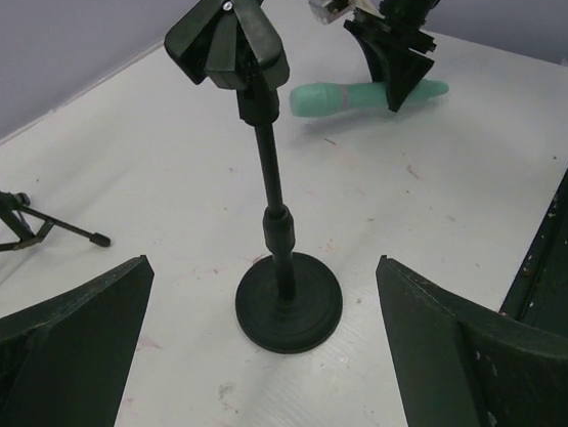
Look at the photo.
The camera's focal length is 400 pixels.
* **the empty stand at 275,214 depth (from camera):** 0.296 metres.
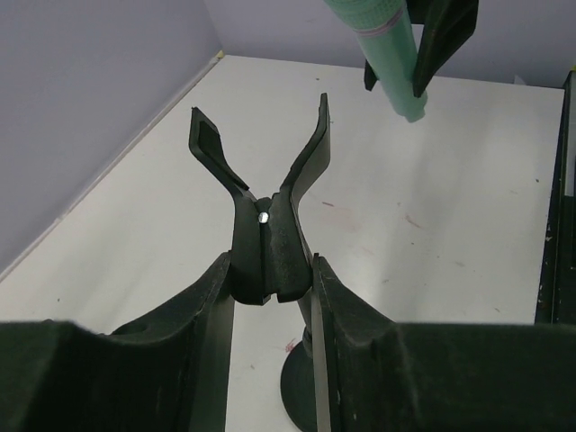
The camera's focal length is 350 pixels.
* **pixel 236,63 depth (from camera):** 0.830 metres.
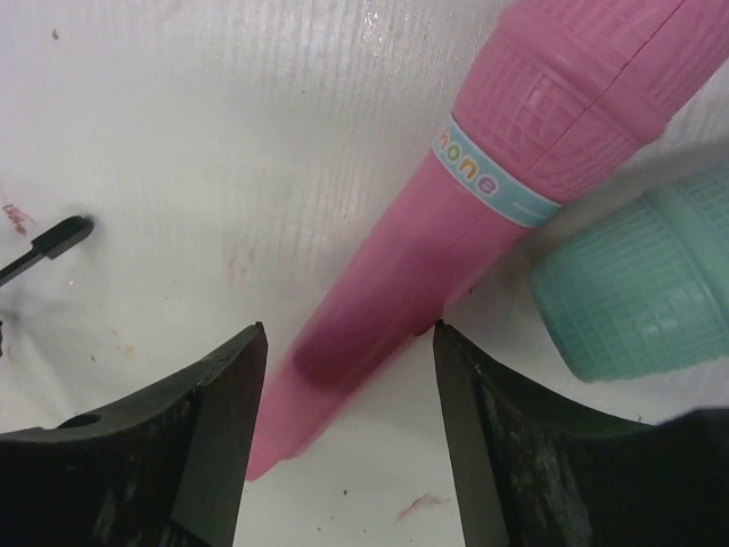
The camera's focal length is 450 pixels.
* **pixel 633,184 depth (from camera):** 0.127 metres.
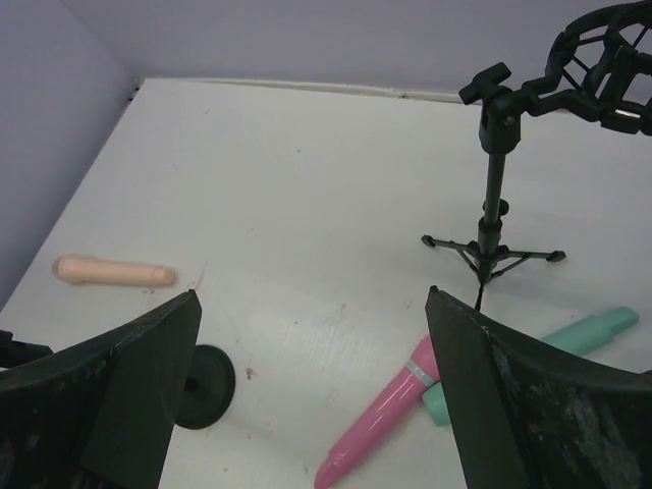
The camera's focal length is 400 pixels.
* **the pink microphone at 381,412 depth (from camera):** 0.435 metres.
